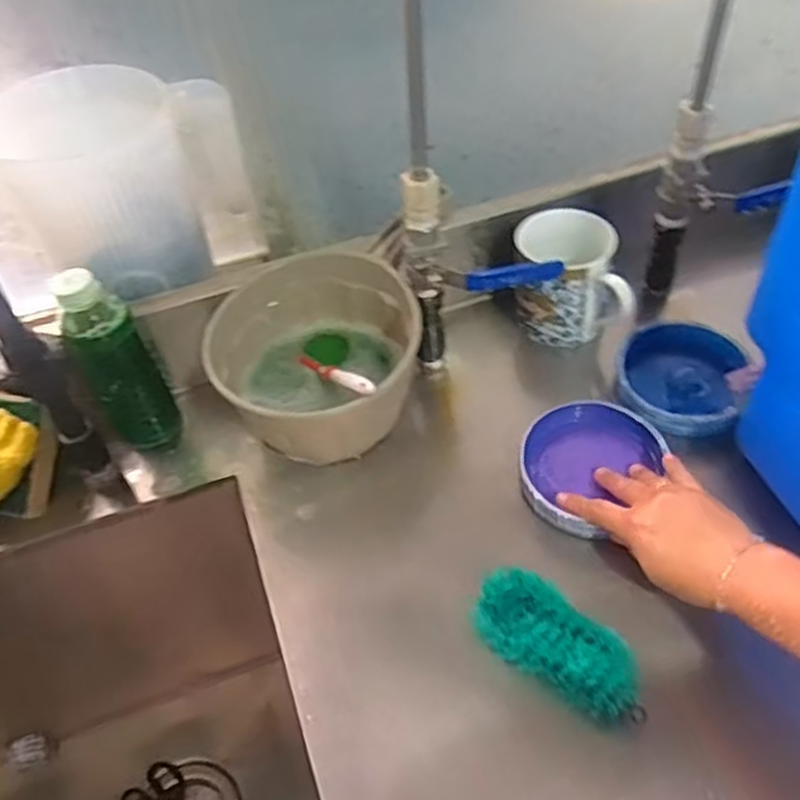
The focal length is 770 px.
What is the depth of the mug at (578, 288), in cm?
72.2
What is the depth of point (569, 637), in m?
0.52
